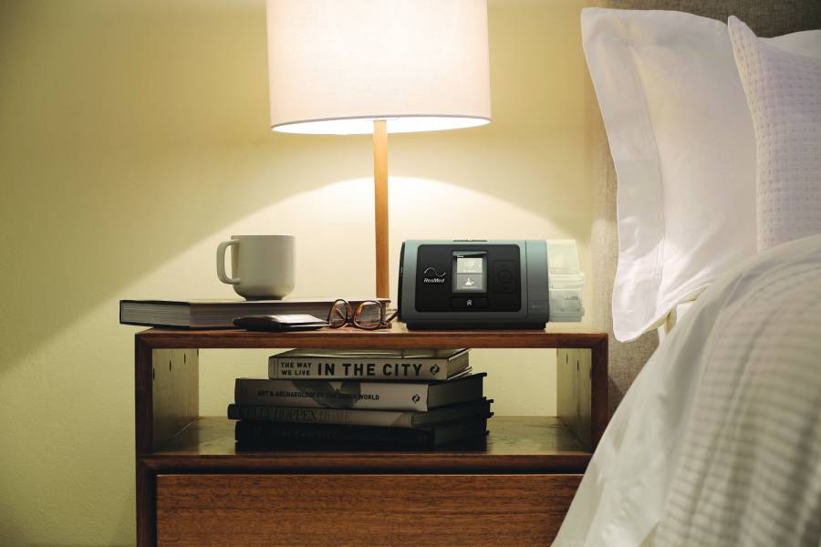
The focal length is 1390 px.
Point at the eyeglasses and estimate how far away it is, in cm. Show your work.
Location: (359, 316)
Edge pixels: (327, 314), (395, 317)
Size in the image = sqrt((395 - 327)**2 + (317 - 314)**2) = 68 px
Actual size ~ 8.7 cm
Distance = focal length * actual size / size in the image = 1390 * 8.7 / 68 = 177.8 cm
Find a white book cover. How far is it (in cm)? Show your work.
Location: (367, 364)
Edge pixels: (268, 366), (467, 364)
Size in the image = sqrt((467 - 268)**2 + (366 - 364)**2) = 199 px
Actual size ~ 25.3 cm
Distance = focal length * actual size / size in the image = 1390 * 25.3 / 199 = 176.7 cm
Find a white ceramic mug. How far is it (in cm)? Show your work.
Location: (258, 265)
Edge pixels: (217, 258), (293, 272)
Size in the image = sqrt((293 - 217)**2 + (272 - 258)**2) = 77 px
Actual size ~ 10.1 cm
Distance = focal length * actual size / size in the image = 1390 * 10.1 / 77 = 182.3 cm
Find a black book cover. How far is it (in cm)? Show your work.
Location: (353, 435)
Edge pixels: (234, 435), (484, 433)
Size in the image = sqrt((484 - 234)**2 + (435 - 433)**2) = 250 px
Actual size ~ 31.7 cm
Distance = focal length * actual size / size in the image = 1390 * 31.7 / 250 = 176.3 cm
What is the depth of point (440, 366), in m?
1.75
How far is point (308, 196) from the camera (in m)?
2.20
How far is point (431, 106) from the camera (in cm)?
184.2
